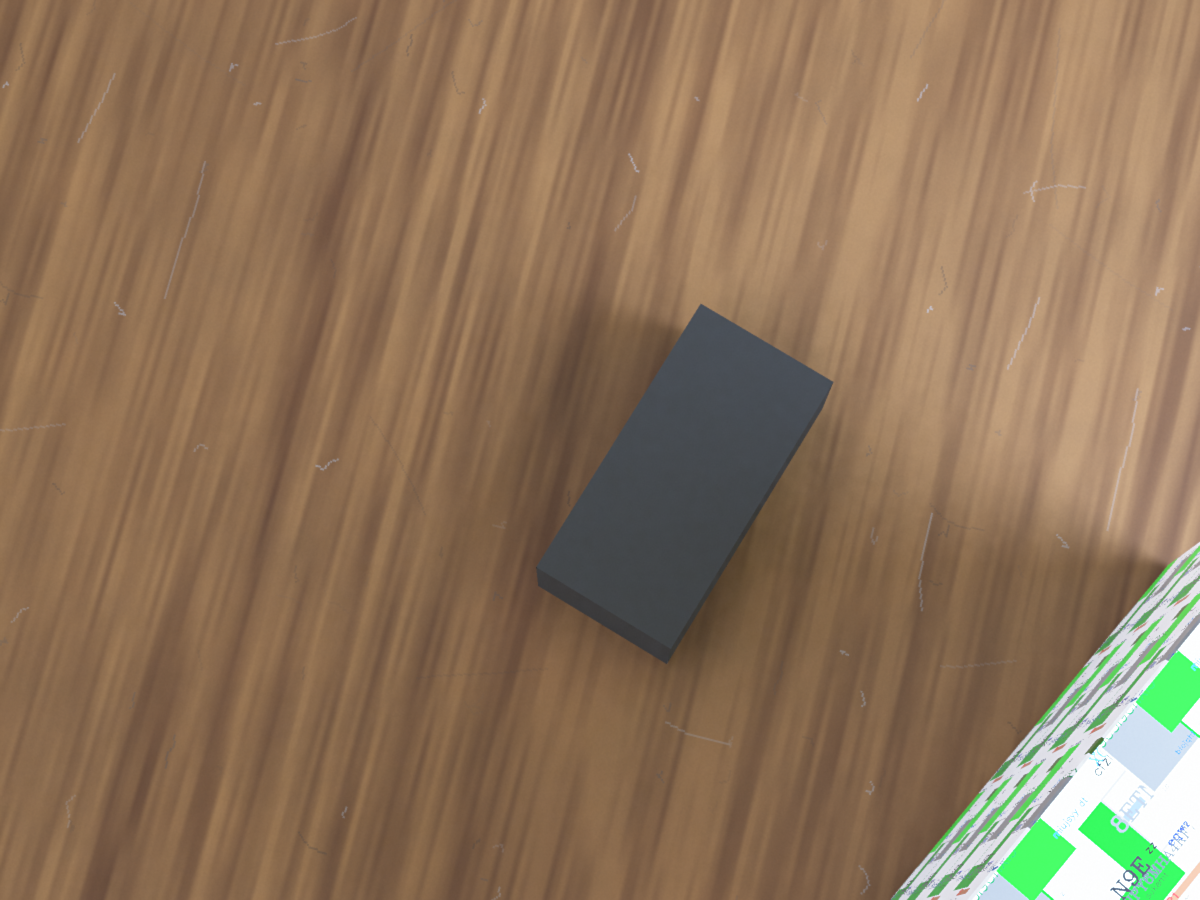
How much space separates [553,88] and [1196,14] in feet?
0.72

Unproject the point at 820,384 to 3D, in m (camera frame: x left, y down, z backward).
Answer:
(-0.070, -0.021, -0.821)

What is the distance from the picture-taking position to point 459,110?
2.884 feet

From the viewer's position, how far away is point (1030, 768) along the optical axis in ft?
2.41

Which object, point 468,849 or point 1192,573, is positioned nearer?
point 1192,573

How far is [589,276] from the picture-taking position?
2.847 feet

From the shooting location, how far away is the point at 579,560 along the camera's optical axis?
2.655ft

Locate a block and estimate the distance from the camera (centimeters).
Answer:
(683, 483), 81.4 centimeters

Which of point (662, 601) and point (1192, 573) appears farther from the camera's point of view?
point (662, 601)

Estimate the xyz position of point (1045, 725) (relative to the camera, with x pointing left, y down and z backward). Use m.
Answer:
(-0.137, 0.085, -0.801)

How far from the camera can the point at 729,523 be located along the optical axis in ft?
2.66

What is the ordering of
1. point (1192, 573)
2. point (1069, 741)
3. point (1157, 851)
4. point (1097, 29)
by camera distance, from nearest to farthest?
point (1157, 851) < point (1069, 741) < point (1192, 573) < point (1097, 29)

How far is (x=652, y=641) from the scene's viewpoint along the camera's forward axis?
812 millimetres

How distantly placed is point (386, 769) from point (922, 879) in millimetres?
176

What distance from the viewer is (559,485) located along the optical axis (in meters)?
0.85

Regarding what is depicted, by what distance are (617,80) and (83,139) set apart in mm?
181

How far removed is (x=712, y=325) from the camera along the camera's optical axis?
825 mm

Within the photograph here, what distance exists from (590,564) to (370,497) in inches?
3.40
